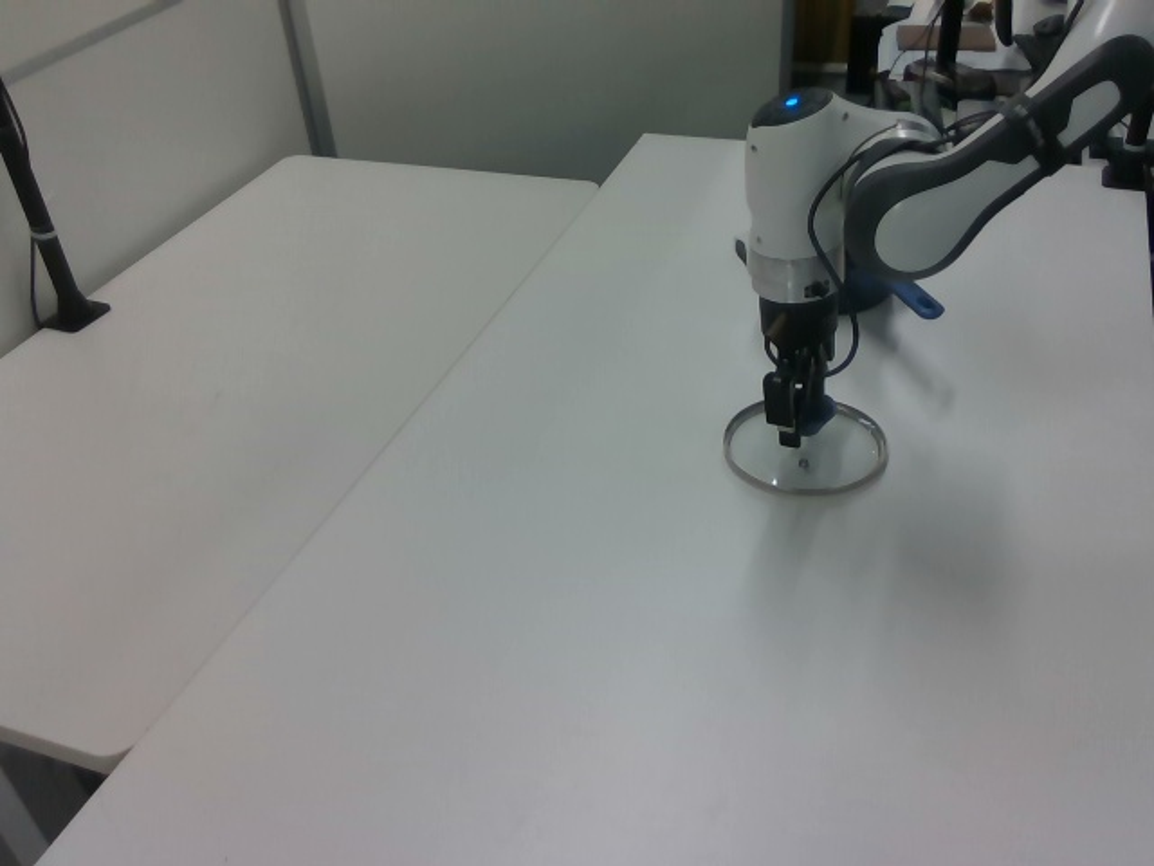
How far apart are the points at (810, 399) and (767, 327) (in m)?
0.147
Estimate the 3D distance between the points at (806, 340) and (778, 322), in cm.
3.3
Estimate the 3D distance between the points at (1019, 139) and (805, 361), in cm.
31.0
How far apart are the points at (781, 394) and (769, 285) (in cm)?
10.7
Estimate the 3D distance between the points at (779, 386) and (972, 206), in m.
0.259
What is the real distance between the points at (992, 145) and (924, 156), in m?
0.059
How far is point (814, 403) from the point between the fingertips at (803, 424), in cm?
3.5
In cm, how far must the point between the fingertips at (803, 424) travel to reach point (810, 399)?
3.6
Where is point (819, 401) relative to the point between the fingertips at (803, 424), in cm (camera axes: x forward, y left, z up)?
1.6, -2.1, 2.5
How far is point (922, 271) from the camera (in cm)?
90.2
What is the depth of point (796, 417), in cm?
109.7
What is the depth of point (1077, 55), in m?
0.831
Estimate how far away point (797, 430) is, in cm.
111.4
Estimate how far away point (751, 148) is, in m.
0.960
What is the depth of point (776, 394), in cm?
106.5
